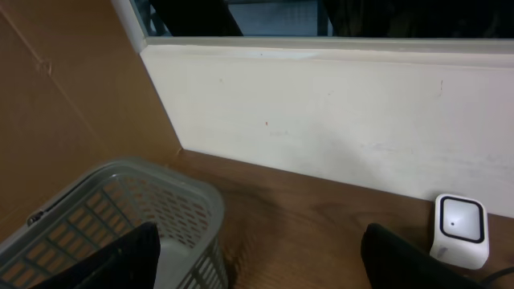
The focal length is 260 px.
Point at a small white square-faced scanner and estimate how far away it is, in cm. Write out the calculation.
Pixel: (459, 249)
Edges: (458, 266), (465, 197)
Apparent span = sqrt((465 - 458)**2 + (266 - 197)**2) = 69 px
Real span ~ 13.8 cm
Depth = focal length * real span / apparent span = 260 * 13.8 / 69 = 52.0 cm
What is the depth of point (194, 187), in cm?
41.6
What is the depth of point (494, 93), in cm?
43.8
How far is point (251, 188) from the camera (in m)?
0.760
